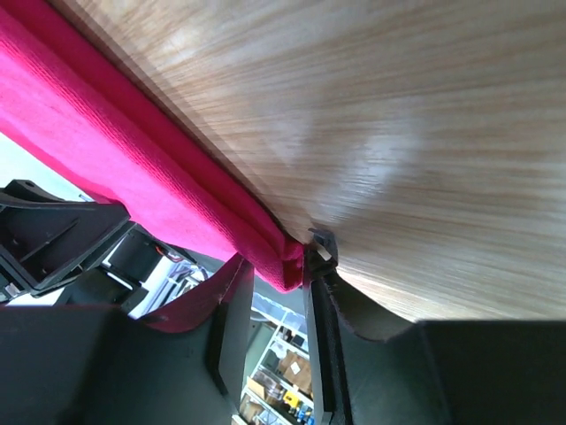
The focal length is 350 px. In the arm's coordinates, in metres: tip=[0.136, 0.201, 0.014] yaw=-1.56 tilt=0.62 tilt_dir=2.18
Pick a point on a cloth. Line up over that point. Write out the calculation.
Cloth: at (69, 108)
Where the gripper would land: (288, 237)
Error right in the picture ≈ -0.059 m
Error up in the picture ≈ 0.069 m
Picture right, in the arm's axes = (cos(yaw), sin(yaw)) = (cos(-1.56), sin(-1.56)) = (0.011, -1.000)
Picture up, in the arm's axes = (-sin(yaw), cos(yaw)) = (1.000, 0.011)
Move = error right × picture right + error up × picture up = -0.059 × (0.011, -1.000) + 0.069 × (1.000, 0.011) = (0.068, 0.060) m
New position = tip + move = (0.136, 0.201) + (0.068, 0.060) = (0.204, 0.261) m
Length of the move = √(0.068² + 0.060²) = 0.091 m
Lined up before the move (within 0.02 m)? 0.091 ≥ 0.02, so no
